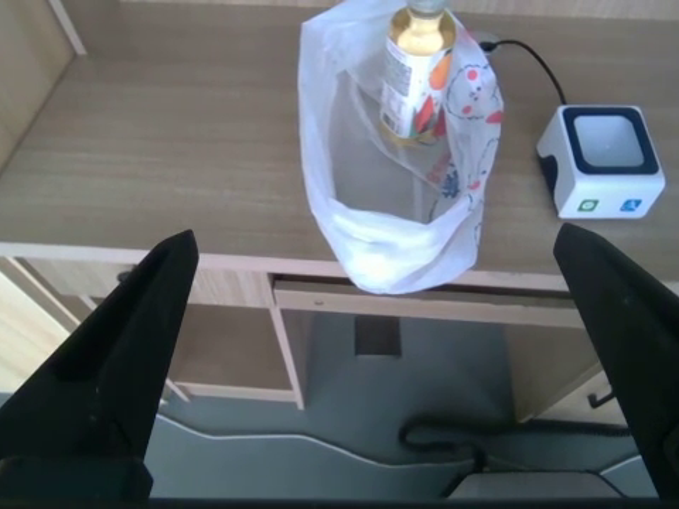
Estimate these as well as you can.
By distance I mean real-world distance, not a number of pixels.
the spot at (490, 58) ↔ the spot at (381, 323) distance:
70.1 cm
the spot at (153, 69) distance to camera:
64.8 cm
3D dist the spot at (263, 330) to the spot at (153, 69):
60.4 cm
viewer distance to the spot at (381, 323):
120.1 cm
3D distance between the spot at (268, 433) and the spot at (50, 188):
73.1 cm
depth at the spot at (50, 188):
52.4 cm
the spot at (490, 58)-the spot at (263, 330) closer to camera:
the spot at (490, 58)
